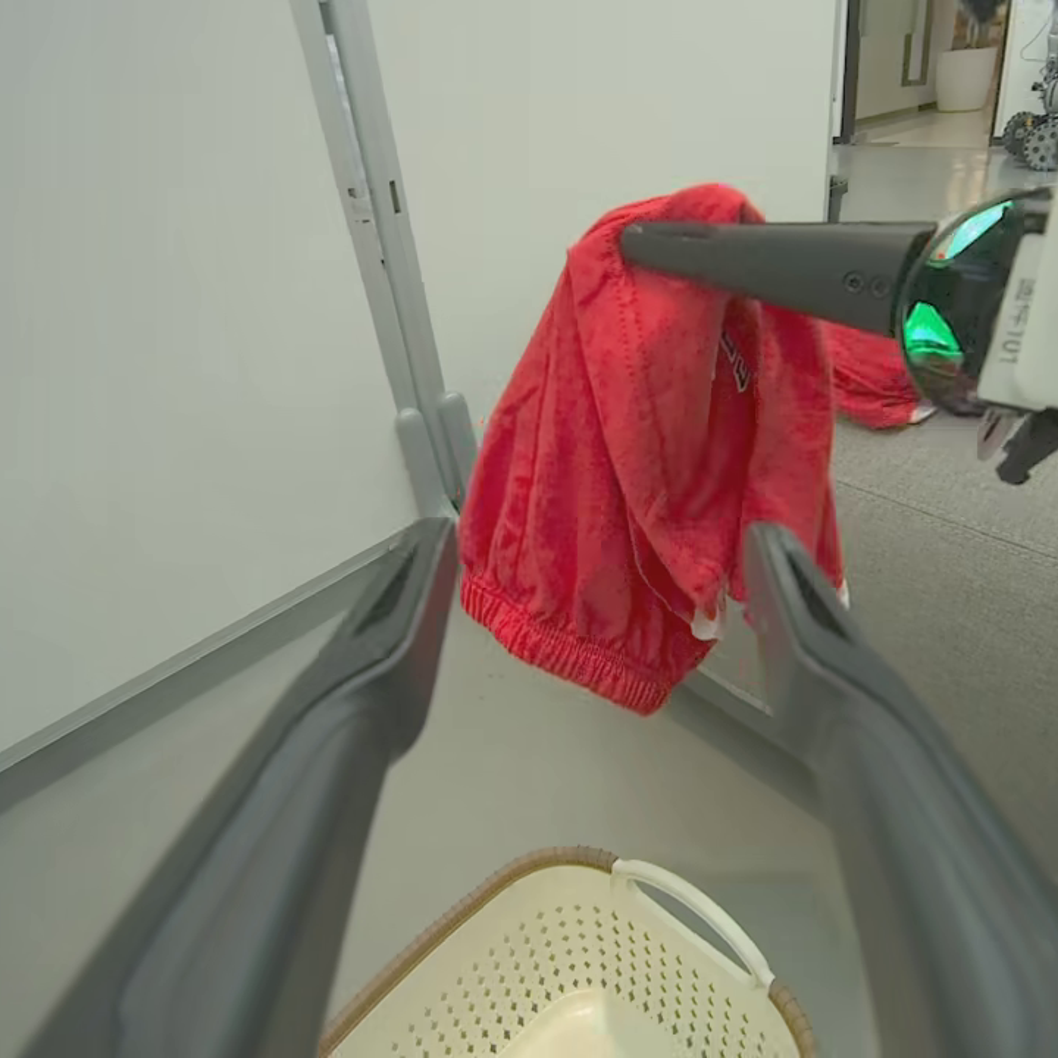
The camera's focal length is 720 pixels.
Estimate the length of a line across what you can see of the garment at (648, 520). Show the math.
Physical span: about 17.1 cm
Opposite edges: (632, 205), (658, 707)
Span in the image = sqrt((658 - 632)^2 + (707 - 205)^2) = 503 px
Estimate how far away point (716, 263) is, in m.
0.189
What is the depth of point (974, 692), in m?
0.442
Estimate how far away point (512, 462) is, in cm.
24.3
